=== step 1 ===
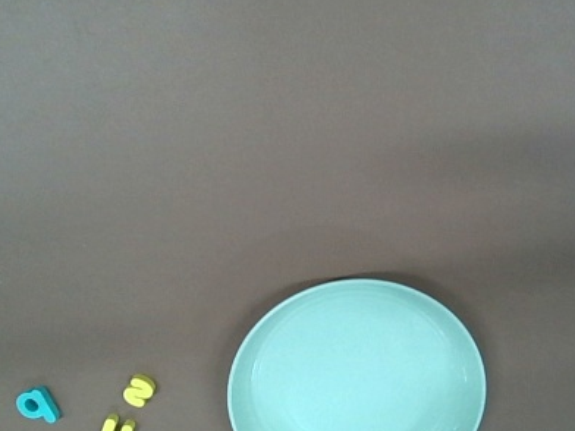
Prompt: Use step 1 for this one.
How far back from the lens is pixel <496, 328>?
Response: Around 0.428 m

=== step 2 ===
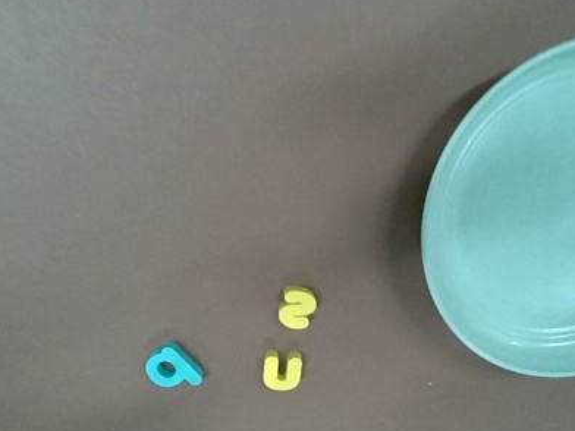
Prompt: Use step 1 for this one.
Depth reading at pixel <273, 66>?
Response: Around 0.392 m

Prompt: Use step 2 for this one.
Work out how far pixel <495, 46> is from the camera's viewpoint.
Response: Around 0.301 m

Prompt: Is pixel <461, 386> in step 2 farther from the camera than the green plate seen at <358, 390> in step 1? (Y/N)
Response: N

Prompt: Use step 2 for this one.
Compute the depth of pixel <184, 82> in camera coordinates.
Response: Around 0.302 m

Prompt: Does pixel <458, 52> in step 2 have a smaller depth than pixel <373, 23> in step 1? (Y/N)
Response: Y

